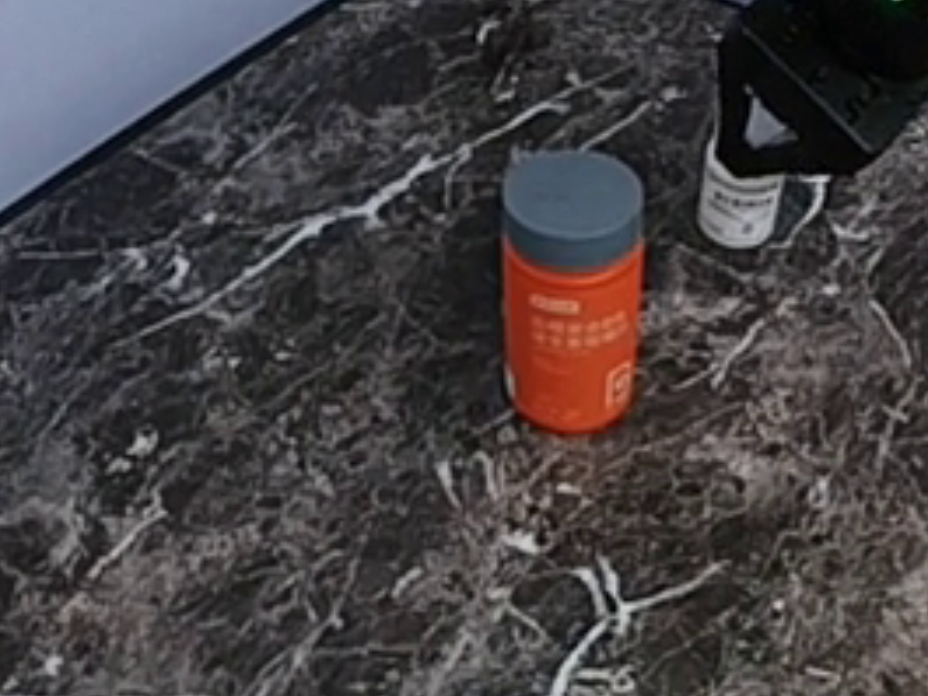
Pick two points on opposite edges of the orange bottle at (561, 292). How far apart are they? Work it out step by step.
Real span ≈ 5.0 cm
Edge pixels: (506, 292), (639, 292)
Span in the image = 639 − 506 = 133 px
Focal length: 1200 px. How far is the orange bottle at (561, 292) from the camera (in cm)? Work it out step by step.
Depth = focal length × real span / span in the image = 1200 × 5.0 / 133 = 45.1 cm
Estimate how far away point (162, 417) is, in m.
0.506
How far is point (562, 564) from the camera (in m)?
0.436
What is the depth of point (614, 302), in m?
0.438
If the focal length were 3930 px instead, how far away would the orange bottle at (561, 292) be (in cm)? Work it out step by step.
Depth = focal length × real span / span in the image = 3930 × 5.0 / 133 = 147.7 cm
